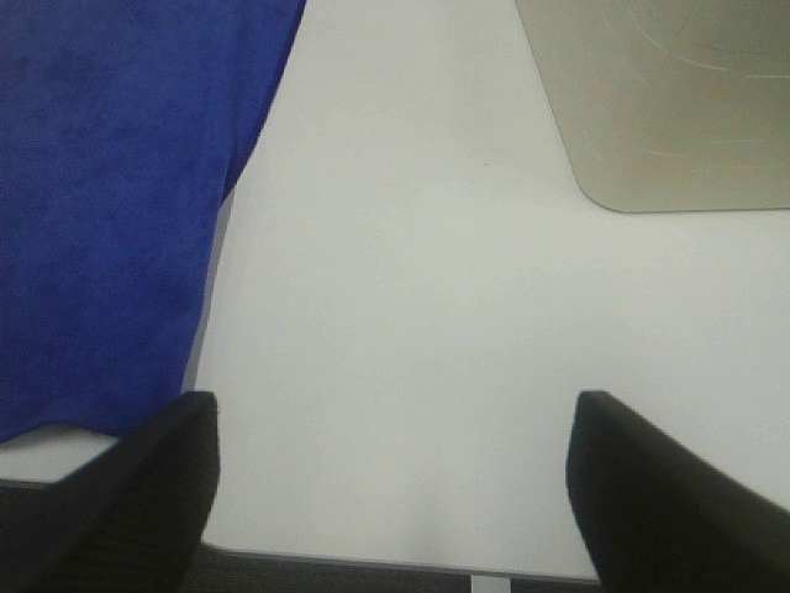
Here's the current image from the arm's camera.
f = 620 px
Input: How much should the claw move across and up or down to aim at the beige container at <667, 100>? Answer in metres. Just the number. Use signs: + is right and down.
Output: [0.160, -0.039]
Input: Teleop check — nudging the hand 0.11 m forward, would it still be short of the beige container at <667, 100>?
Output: Yes
